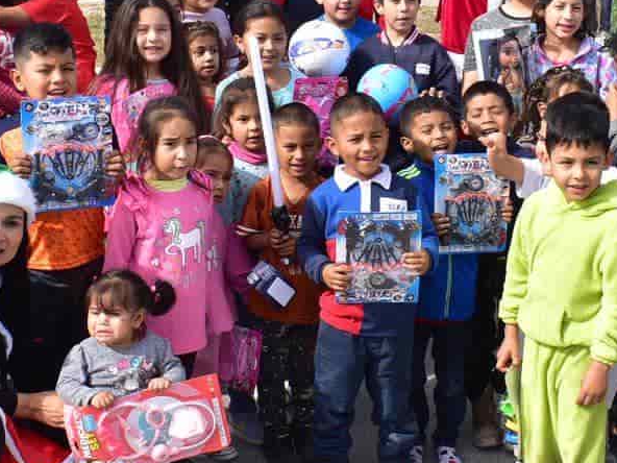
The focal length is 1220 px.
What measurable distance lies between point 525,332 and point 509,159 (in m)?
0.75

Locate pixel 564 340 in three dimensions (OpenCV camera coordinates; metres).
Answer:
(0.82, 0.35, 3.93)

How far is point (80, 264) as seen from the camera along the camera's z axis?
445 cm

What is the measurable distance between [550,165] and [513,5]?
5.15ft

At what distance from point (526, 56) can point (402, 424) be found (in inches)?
64.1

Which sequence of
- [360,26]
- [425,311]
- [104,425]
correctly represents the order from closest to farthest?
[104,425] < [425,311] < [360,26]

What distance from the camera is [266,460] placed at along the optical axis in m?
4.86

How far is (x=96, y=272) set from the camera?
450 centimetres

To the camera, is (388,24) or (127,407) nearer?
(127,407)

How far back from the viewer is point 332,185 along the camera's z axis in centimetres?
444

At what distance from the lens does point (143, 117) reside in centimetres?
439

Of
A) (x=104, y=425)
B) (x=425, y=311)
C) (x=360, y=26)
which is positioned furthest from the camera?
(x=360, y=26)

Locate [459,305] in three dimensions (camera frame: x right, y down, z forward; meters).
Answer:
(0.57, 0.28, 4.63)

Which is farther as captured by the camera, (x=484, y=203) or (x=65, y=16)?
(x=65, y=16)

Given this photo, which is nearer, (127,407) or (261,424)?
(127,407)

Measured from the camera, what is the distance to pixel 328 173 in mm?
4867

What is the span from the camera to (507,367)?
13.9 ft

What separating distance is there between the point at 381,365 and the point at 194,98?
1.31m

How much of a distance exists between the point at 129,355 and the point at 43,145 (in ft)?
2.64

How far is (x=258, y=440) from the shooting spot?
198 inches

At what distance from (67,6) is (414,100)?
1777mm

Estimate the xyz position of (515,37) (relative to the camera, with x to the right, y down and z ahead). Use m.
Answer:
(0.88, -0.83, 5.12)

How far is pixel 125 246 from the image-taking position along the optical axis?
4.35 m
